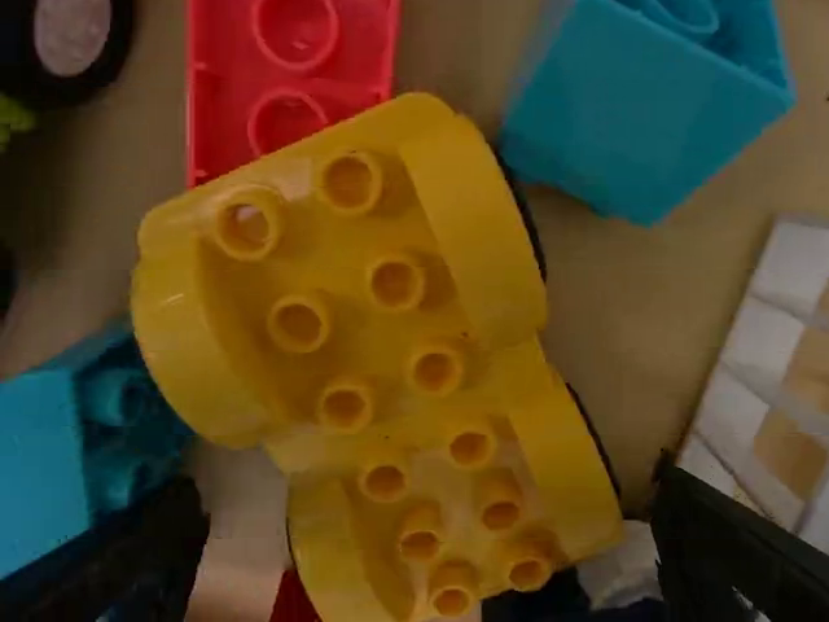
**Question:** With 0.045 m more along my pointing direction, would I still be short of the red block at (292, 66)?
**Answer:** Nope.

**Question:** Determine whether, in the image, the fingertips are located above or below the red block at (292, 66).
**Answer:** In the image, the fingertips are below the red block at (292, 66).

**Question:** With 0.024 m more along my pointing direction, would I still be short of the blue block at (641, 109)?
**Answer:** Nope.

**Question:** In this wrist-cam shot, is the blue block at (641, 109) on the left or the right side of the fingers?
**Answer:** For the blue block at (641, 109), it's right.

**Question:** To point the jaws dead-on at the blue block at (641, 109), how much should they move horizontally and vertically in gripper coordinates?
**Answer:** Move 0.033 m to the right and 0.067 m up.

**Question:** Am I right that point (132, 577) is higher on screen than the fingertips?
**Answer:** Nope.

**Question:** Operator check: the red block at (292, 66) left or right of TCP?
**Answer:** My answer: left.

